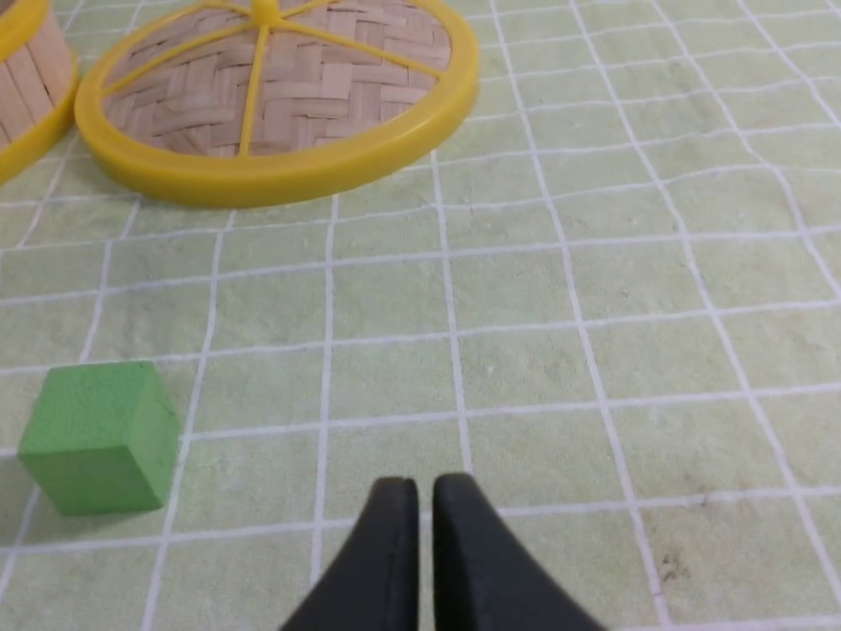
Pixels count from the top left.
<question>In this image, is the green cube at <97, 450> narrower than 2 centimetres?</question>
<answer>no</answer>
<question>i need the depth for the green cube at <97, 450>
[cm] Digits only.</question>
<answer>23.5</answer>
